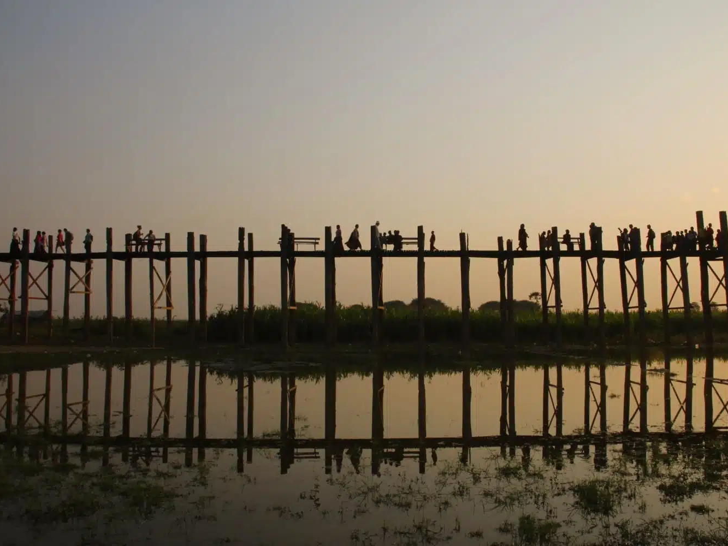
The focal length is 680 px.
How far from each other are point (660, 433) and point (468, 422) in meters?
3.19

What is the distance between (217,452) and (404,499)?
357 centimetres

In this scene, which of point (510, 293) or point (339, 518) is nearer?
point (339, 518)

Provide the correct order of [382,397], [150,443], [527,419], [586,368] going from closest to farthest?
[150,443] < [527,419] < [382,397] < [586,368]

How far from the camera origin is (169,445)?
1045cm

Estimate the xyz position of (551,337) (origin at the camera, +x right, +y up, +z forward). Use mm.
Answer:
(8648, -2957, 31206)

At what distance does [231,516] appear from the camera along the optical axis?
7.10 m

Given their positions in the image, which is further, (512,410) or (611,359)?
(611,359)

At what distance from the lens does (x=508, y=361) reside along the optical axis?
71.5 feet

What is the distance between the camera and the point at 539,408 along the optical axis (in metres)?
13.6

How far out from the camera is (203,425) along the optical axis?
12.0 metres

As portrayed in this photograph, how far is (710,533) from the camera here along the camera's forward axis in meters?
6.35

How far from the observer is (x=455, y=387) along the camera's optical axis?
16.6 metres

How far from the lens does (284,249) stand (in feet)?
80.3

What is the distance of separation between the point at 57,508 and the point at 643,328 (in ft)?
72.7

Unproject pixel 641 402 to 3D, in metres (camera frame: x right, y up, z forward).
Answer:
(5.73, -2.66, 13.92)

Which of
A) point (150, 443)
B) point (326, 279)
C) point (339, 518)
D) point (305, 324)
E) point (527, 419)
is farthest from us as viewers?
point (305, 324)

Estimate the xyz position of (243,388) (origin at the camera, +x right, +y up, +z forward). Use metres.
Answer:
(-2.86, -2.74, 16.28)

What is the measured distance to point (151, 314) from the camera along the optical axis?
2639 centimetres

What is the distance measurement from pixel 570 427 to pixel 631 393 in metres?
4.10

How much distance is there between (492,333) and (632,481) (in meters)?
22.5

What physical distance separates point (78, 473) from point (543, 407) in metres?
8.76

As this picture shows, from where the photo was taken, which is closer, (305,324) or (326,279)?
(326,279)
